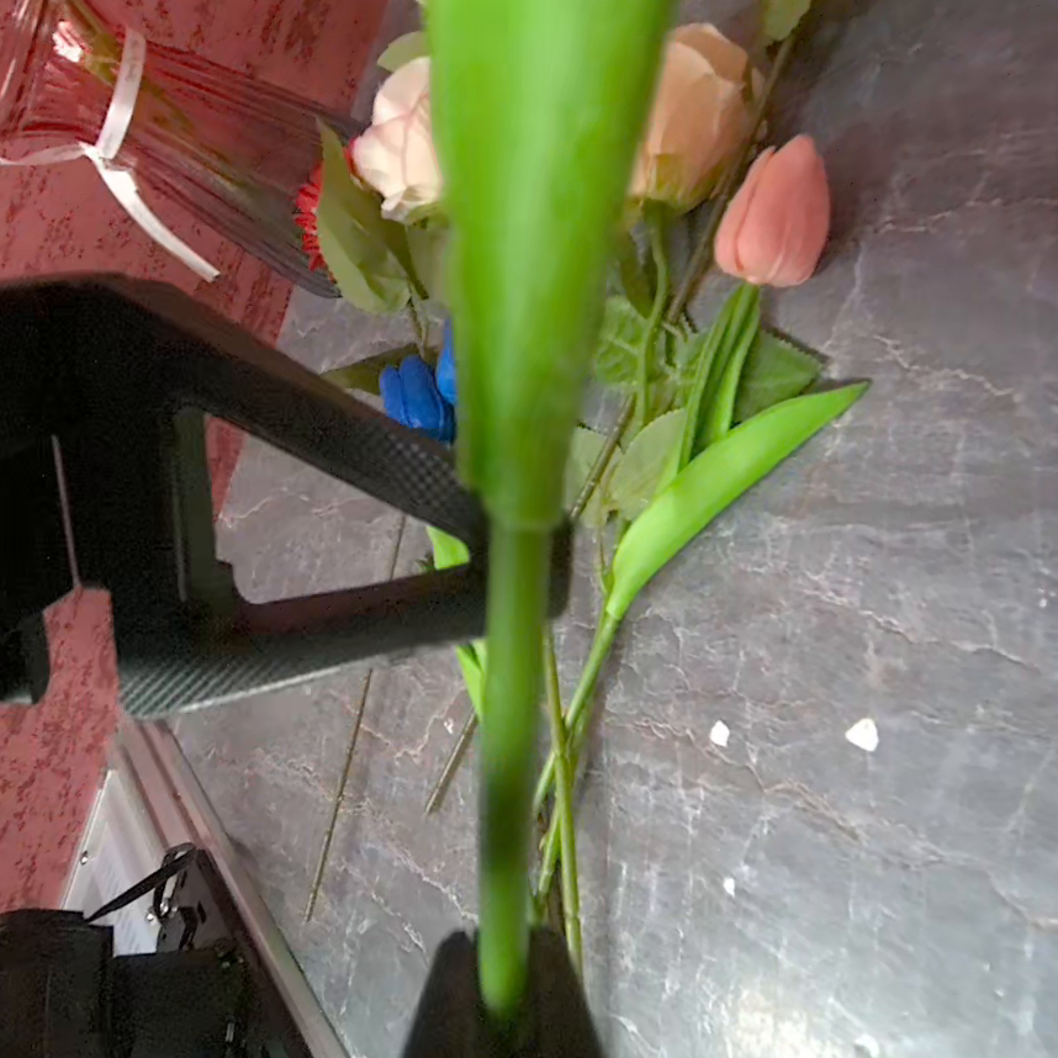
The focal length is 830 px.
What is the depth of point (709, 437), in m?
0.290
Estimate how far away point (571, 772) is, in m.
0.317
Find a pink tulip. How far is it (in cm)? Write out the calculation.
Pixel: (779, 209)
Opposite edges: (735, 193), (829, 228)
Size in the image = √((829 - 735)² + (228 - 193)²) = 100 px
Real size ≈ 3.2 cm
Depth = focal length · real size / size in the image = 830 · 3.2 / 100 = 26.6 cm
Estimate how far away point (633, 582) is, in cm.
29.8
